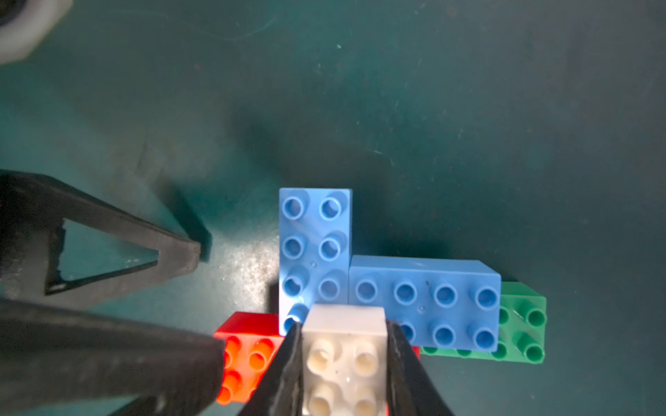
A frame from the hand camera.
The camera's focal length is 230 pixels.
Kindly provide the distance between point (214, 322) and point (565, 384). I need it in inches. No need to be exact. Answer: 9
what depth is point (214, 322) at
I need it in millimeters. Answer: 155
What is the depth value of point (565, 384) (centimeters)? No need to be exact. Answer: 14
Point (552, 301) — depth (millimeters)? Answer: 135
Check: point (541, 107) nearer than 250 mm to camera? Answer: yes
